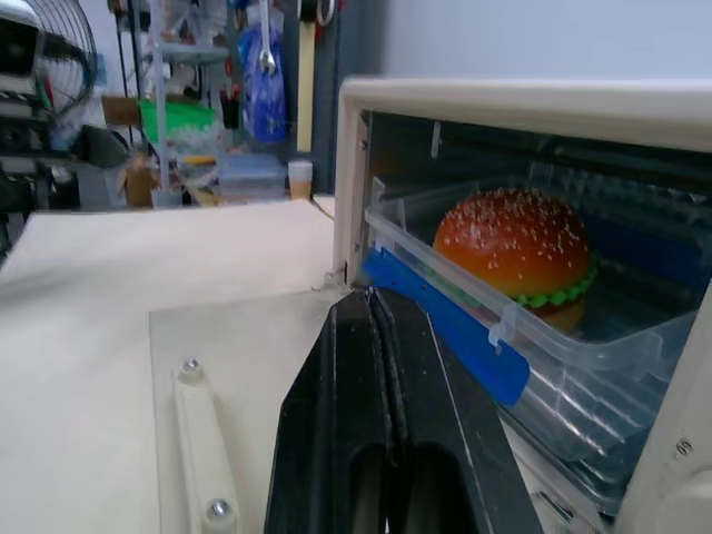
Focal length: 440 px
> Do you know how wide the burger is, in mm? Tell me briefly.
Just about 94 millimeters.
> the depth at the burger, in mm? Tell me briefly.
254 millimeters or so.
